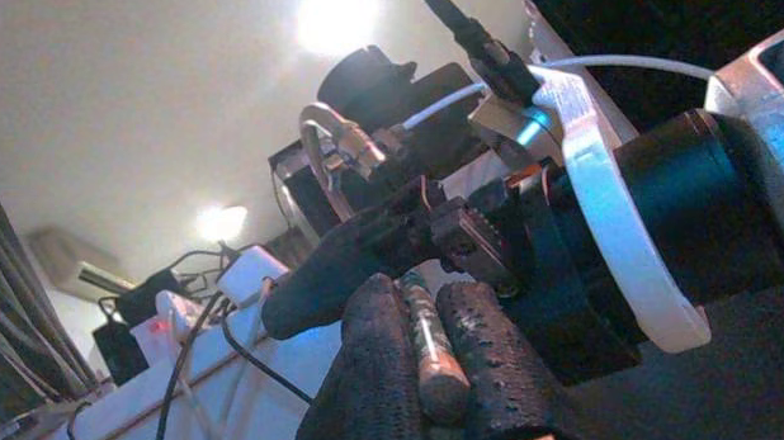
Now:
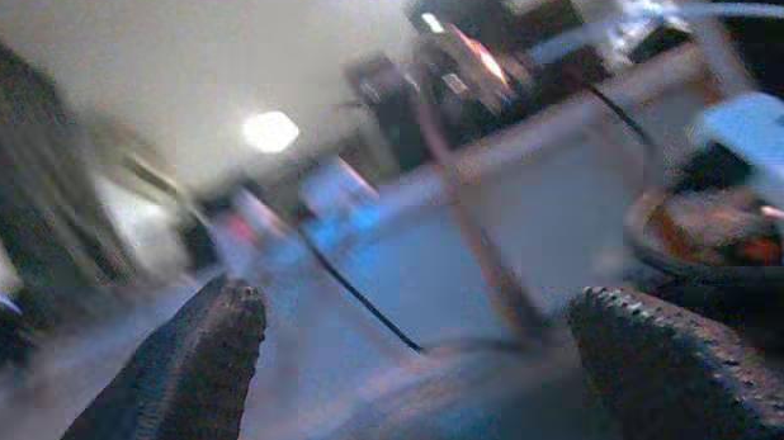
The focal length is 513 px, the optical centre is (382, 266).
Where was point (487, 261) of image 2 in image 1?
hidden
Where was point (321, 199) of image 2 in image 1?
[236, 284]
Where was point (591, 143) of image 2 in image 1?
hidden
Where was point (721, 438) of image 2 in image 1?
on the gripper
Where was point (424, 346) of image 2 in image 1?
hidden
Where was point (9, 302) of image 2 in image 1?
out of view
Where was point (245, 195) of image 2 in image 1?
[161, 294]
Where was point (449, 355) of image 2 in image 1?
hidden
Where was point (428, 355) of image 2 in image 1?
hidden
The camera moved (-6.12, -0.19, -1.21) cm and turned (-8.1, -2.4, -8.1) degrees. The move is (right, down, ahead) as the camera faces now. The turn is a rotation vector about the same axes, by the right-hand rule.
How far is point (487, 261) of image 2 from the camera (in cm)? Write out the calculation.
Same point in image 1: hidden, so can't triangulate
Depth by eye ≈ 56.2 cm
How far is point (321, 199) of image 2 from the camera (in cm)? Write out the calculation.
Same point in image 1: (236, 284)
Lens distortion: small
Without the rotation = (236, 284) rotated by (8.1, 2.4, 8.1) degrees = (262, 192)
Parallax in x = 262 - 321 = -59 px
Pixels from centre = 262 - 382 = -120 px
Depth = (focal length · move right - pixels from centre · move ahead) / parallax = (513 · (-6.12) - (-120) · (-1.21)) / (-59) = (-3139.56 - 145.2) / (-59) = -3284.76 / (-59) = 55.7 cm
